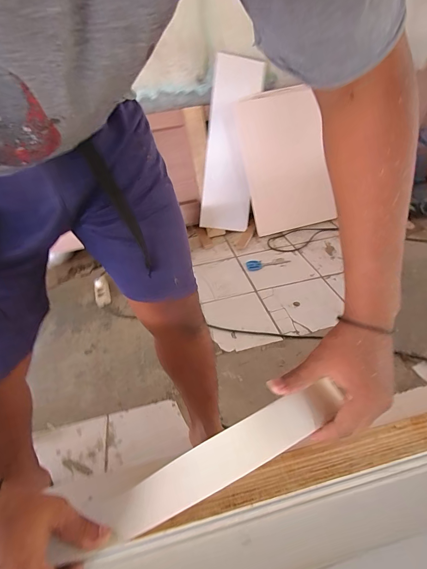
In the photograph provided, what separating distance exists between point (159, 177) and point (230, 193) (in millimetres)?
1318

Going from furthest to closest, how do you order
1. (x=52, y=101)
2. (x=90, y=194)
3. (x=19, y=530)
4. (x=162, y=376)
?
(x=162, y=376), (x=90, y=194), (x=19, y=530), (x=52, y=101)

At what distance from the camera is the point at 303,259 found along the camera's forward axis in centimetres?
154.2

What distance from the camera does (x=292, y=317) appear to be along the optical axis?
122.1 cm

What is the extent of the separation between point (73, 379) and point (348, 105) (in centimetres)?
118.6

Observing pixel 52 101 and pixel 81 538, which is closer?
pixel 52 101

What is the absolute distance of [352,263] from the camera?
0.320 metres

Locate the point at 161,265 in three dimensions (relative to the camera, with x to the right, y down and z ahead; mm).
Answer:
(-80, -29, 503)

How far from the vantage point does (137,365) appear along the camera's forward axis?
1144 millimetres

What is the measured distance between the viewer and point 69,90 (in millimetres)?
217

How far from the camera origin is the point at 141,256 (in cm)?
48.2

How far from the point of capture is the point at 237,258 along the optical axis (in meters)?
1.567

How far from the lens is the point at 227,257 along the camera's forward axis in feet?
5.227

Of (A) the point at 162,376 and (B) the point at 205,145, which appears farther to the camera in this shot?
(B) the point at 205,145

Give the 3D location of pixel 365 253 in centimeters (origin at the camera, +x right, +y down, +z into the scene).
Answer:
(14.6, -3.0, 30.9)

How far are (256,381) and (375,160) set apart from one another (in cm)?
82.7

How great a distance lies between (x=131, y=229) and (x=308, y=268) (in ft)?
3.842

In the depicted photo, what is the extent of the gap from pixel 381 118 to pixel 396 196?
68 mm

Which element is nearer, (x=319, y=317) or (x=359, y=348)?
(x=359, y=348)

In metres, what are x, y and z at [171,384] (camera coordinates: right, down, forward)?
(-0.132, 0.317, 1.019)

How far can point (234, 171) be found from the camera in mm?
1742

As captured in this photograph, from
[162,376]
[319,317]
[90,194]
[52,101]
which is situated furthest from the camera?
[319,317]

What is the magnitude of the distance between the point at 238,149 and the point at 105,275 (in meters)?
0.954
